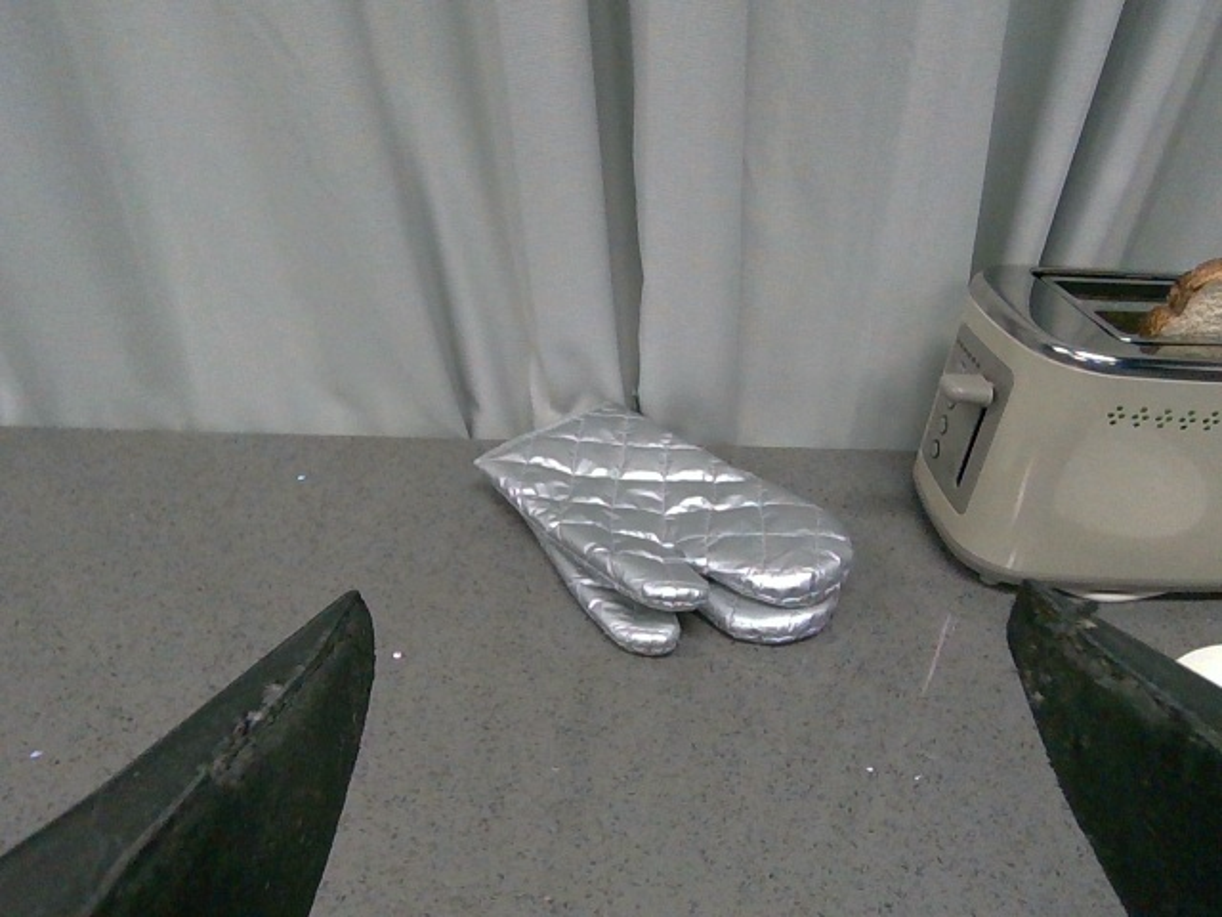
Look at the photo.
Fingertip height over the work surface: 28.4 cm.
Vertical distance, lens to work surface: 35.4 cm.
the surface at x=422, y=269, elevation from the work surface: 15.2 cm.
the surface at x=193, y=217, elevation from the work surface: 18.8 cm.
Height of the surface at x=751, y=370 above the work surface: 7.4 cm.
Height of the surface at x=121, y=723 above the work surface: 0.0 cm.
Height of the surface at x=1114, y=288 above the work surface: 18.6 cm.
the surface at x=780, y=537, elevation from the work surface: 4.6 cm.
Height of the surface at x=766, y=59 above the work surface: 31.0 cm.
